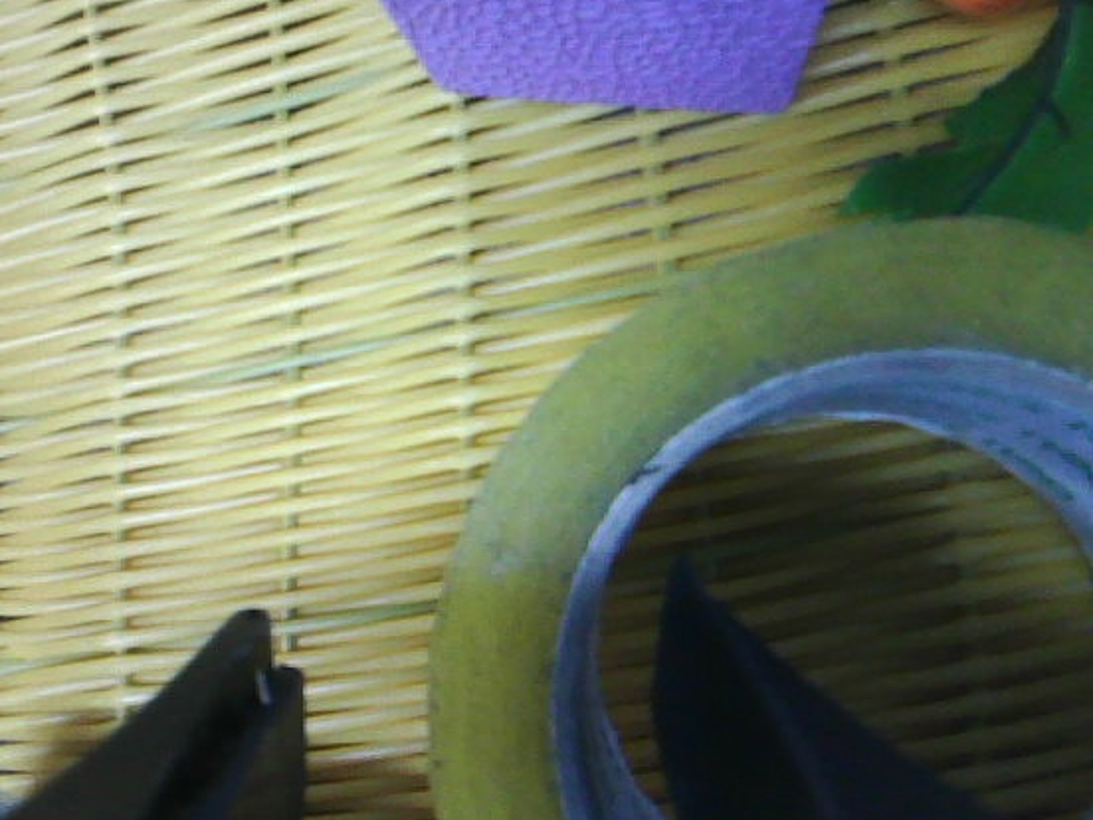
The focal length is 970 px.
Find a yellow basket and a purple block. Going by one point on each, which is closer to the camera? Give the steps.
Yellow basket: pixel (185, 351), depth ~ 18.5 cm
Purple block: pixel (598, 22), depth ~ 13.5 cm
Comparison: 13.5 < 18.5
Closer to the camera: purple block
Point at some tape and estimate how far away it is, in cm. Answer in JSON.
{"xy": [539, 551], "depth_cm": 11.4}
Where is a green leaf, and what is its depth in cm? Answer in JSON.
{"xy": [994, 133], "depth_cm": 14.6}
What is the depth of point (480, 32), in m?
0.144
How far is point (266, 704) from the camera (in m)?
0.103
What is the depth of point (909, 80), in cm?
15.5
